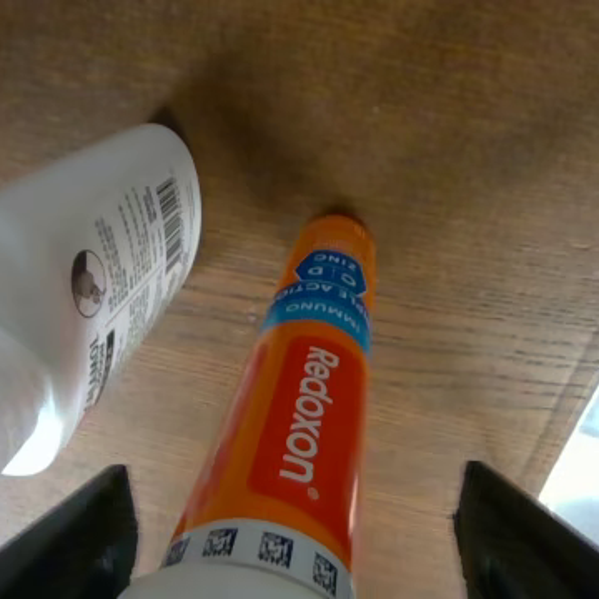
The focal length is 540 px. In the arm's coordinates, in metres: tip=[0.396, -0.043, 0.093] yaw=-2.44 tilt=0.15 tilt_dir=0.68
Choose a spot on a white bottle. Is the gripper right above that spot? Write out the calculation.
White bottle: at (45, 268)
Going straight down, the gripper lands at: (345, 270)
Offset right in the image: about -0.048 m
Offset up in the image: about 0.034 m
Image right, in the arm's axes = (cos(yaw), sin(yaw)) = (cos(-2.44), sin(-2.44)) = (-0.764, -0.645)
Image up, in the arm's axes = (-sin(yaw), cos(yaw)) = (0.645, -0.764)
Move = offset right * image right + offset up * image up = -0.048 * (-0.764, -0.645) + 0.034 * (0.645, -0.764) = (0.059, 0.005) m
New position = tip + move = (0.396, -0.043) + (0.059, 0.005) = (0.455, -0.038) m
Length of the move = sqrt(0.059^2 + 0.005^2) = 0.059 m
Lined up (within 0.02 m)? 0.059 >= 0.02, so no
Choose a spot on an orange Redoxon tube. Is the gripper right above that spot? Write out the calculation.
Orange Redoxon tube: at (268, 521)
Going straight down, the gripper lands at: (345, 270)
Offset right in the image: about -0.001 m
Offset up in the image: about 0.015 m, ignoring height (the point only appears below the landing spot because of the viewpoint)
Image right, in the arm's axes = (cos(yaw), sin(yaw)) = (cos(-2.44), sin(-2.44)) = (-0.764, -0.645)
Image up, in the arm's axes = (-sin(yaw), cos(yaw)) = (0.645, -0.764)
Move = offset right * image right + offset up * image up = -0.001 * (-0.764, -0.645) + 0.015 * (0.645, -0.764) = (0.010, -0.011) m
New position = tip + move = (0.396, -0.043) + (0.010, -0.011) = (0.406, -0.054) m
Length of the move = sqrt(0.010^2 + (-0.011)^2) = 0.015 m
Lined up (within 0.02 m)? 0.015 < 0.02, so yes
